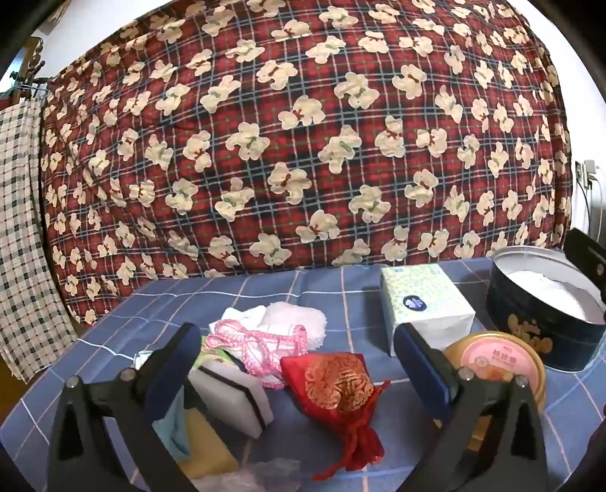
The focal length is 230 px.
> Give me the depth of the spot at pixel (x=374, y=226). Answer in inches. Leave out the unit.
16.2
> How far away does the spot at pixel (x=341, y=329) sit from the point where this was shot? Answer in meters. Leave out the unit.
0.279
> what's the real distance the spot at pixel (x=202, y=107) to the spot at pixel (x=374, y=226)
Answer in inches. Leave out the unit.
15.4
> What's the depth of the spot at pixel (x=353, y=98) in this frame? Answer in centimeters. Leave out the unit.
31.7
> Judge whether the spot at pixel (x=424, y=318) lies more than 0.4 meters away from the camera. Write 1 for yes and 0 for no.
0
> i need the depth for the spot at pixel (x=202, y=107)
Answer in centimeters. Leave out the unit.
33.1
